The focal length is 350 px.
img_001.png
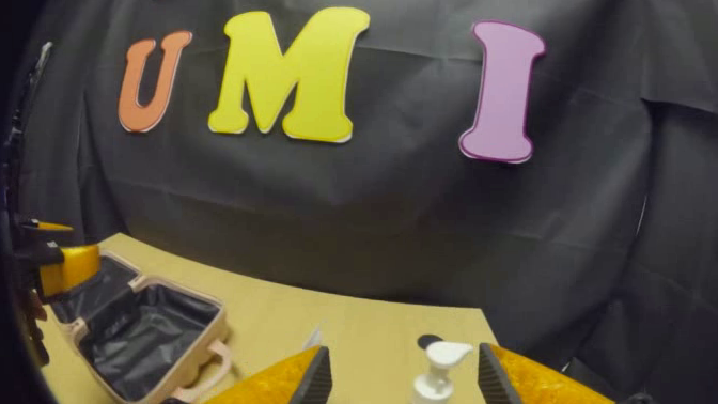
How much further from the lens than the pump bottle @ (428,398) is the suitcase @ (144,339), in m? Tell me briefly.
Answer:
It's 0.163 metres deeper.
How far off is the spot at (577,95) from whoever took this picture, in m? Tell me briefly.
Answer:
Roughly 0.654 metres from the viewpoint.
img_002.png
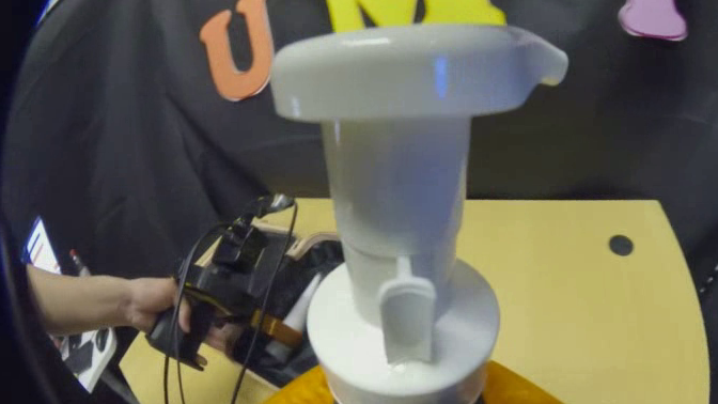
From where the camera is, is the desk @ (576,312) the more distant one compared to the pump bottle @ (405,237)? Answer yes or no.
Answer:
yes
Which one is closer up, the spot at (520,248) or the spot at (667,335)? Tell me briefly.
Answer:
the spot at (667,335)
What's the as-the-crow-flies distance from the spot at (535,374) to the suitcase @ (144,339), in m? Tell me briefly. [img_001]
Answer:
About 0.625 metres, straight-line.
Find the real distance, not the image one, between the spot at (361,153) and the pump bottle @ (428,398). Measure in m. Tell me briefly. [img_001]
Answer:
Just about 0.532 metres.
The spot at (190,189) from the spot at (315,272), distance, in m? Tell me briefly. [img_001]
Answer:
It comes to 0.393 metres.
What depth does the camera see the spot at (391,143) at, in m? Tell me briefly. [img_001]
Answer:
The depth is 0.694 metres.
